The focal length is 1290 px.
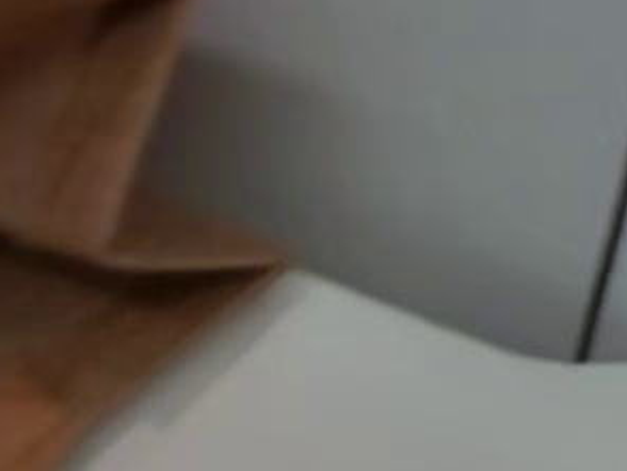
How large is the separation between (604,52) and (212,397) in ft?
0.472

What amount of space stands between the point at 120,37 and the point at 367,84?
0.077 meters

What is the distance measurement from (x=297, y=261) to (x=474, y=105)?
100 millimetres

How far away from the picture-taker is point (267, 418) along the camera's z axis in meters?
0.356

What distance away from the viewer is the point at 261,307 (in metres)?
0.391

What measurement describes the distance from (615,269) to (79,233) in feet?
0.514

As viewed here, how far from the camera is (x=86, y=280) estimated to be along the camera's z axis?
0.393 m

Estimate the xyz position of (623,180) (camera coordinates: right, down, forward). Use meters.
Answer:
(0.089, -0.016, 0.366)

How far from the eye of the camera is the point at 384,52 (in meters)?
0.385

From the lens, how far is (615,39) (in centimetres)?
34.5

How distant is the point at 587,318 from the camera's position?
39.9 centimetres

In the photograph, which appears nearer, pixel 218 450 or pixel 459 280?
pixel 218 450

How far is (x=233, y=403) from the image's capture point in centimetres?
35.9

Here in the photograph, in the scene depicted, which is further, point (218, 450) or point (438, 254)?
point (438, 254)

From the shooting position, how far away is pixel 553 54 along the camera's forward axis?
357 millimetres

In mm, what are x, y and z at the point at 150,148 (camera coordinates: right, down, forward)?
(-57, -31, 461)

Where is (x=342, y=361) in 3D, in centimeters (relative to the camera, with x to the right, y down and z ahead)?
(0.8, 3.6, 37.4)

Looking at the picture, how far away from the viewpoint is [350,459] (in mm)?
345

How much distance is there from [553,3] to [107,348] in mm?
156

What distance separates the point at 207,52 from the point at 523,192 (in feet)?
0.373
